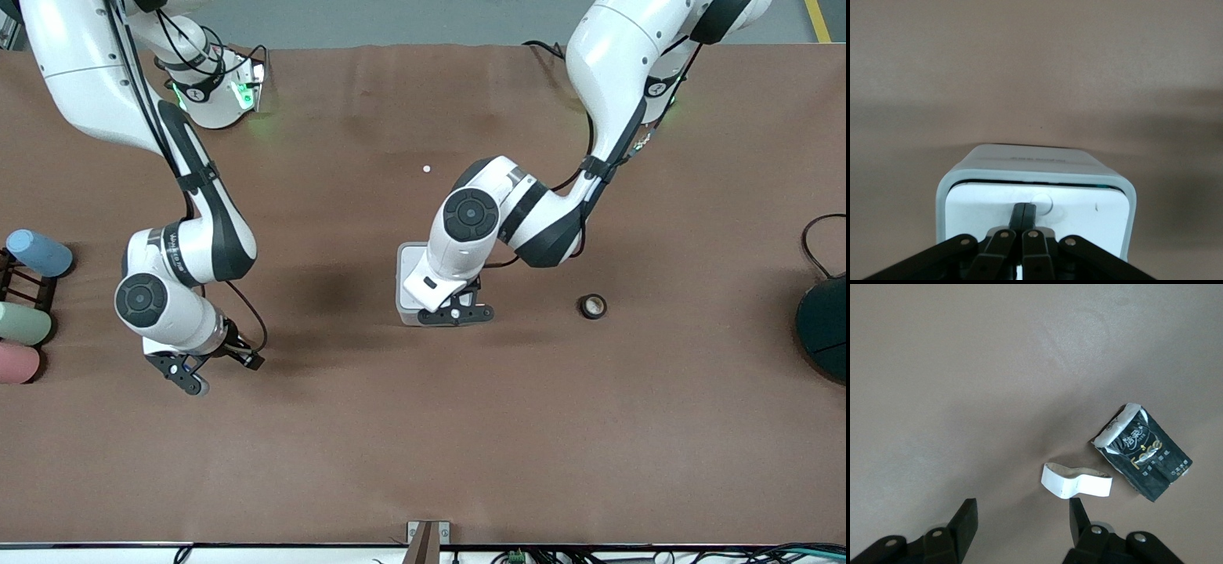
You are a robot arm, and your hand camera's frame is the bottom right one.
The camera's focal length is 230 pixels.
- What is the true 3D distance from the wrapper at (1142,453) to the surface at (905,440)?
- 21.7 cm
- Compute the depth of the wrapper at (1142,453) in camera coordinates.
- 18.7 cm
- distance from camera to the surface at (1036,307)?
- 19.7 cm
- does the surface at (1024,437) exceed 10 cm in distance from the camera
Yes or no?
- yes
- Depth to the surface at (1042,375), please.
- 20.6 cm
- What's the camera depth reading for the surface at (1131,518)?
- 22.7 cm
